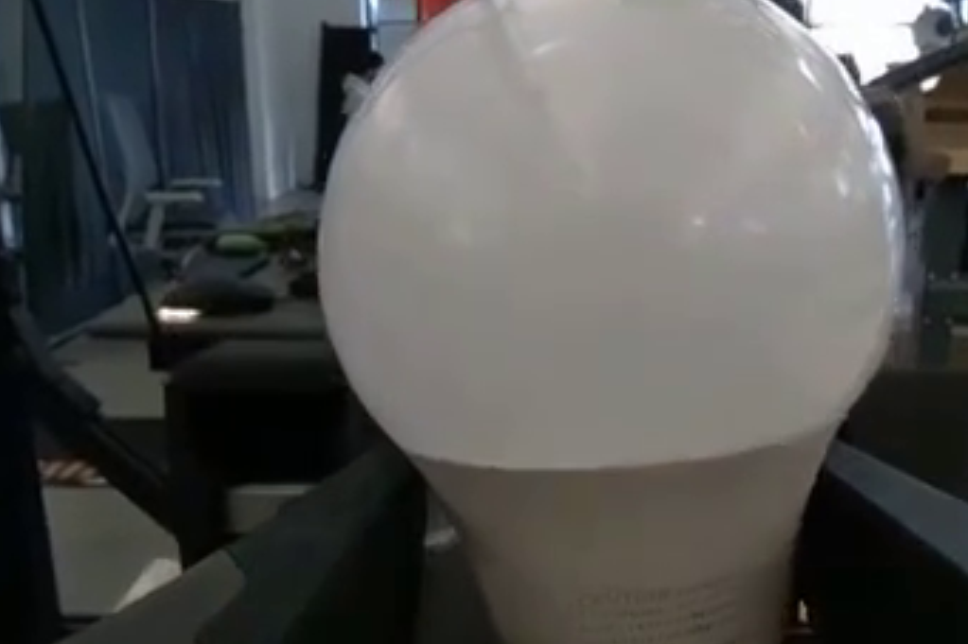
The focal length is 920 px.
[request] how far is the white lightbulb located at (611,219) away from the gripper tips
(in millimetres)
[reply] About 47 millimetres
